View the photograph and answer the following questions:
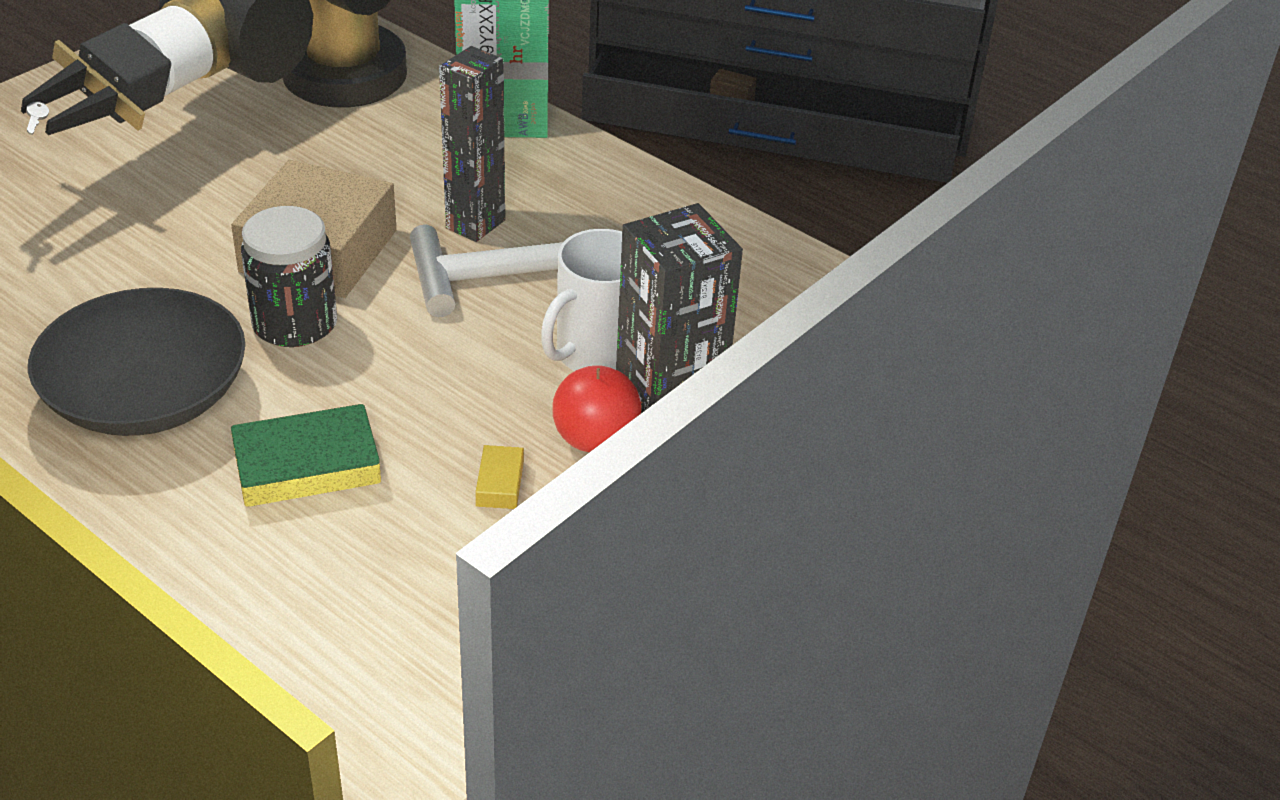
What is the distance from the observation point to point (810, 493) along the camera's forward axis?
3.020 feet

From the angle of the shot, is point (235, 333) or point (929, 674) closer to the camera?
point (929, 674)

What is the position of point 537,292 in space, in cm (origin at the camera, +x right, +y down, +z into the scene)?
(-9.7, -10.1, 155.5)

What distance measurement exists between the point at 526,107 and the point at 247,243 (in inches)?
16.40

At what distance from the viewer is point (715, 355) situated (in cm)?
137.9

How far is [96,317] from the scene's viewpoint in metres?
1.445

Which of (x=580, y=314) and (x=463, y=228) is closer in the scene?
(x=580, y=314)

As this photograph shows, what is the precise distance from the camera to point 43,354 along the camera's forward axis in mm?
1399

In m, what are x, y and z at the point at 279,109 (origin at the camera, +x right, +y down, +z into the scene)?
(-0.387, -0.312, 1.772)

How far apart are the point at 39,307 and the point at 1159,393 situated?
39.85 inches

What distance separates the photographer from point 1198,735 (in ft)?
7.505

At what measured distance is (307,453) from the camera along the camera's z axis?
133.8 cm

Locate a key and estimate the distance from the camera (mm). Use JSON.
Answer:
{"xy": [36, 114], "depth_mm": 1491}

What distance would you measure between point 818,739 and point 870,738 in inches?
4.61

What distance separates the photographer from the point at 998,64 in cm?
364.2

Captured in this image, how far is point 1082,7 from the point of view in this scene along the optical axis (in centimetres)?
385.8

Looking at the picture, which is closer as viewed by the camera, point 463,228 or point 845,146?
point 463,228

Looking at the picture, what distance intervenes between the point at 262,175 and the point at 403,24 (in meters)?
2.074
